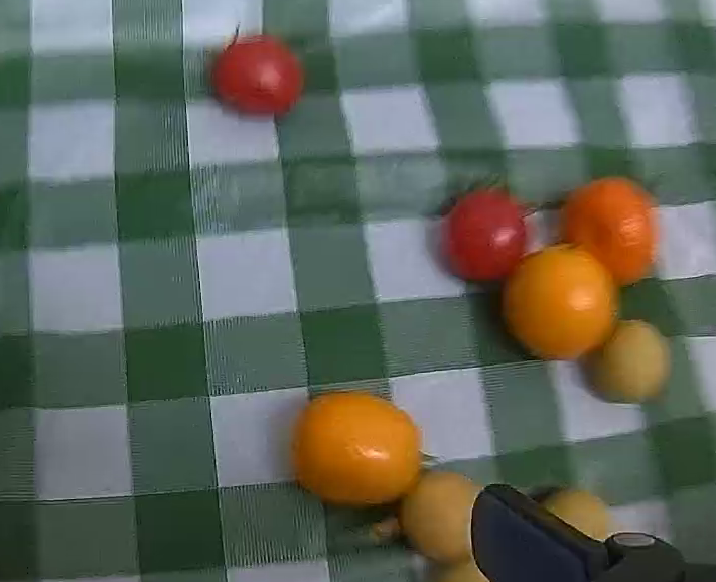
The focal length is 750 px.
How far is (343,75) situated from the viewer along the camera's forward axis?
291 millimetres

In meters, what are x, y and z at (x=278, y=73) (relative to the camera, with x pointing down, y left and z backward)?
(-0.081, 0.028, -0.270)

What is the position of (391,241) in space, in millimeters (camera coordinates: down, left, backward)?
(-18, -12, -273)

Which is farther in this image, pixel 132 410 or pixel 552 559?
pixel 132 410

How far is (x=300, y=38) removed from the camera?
11.39 inches

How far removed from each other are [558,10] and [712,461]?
0.195 meters

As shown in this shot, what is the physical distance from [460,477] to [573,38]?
7.59 inches

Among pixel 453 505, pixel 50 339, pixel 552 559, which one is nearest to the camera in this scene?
pixel 552 559

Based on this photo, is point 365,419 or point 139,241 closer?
point 365,419

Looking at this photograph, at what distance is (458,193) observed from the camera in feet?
0.923

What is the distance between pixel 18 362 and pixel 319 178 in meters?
0.129

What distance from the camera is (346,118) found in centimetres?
28.6

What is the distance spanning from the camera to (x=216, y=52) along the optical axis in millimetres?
284

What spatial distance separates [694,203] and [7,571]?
0.977 ft

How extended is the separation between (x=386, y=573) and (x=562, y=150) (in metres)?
0.176

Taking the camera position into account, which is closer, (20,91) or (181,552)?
(181,552)

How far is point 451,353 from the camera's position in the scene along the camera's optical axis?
0.262 metres

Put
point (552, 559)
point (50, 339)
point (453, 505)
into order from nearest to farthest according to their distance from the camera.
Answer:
point (552, 559), point (453, 505), point (50, 339)

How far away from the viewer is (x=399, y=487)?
225mm

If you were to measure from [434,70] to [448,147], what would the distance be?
3.5 cm

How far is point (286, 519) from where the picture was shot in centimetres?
23.4

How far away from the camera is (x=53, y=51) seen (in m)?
0.269

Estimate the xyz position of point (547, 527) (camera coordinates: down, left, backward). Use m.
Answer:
(0.038, -0.032, -0.114)
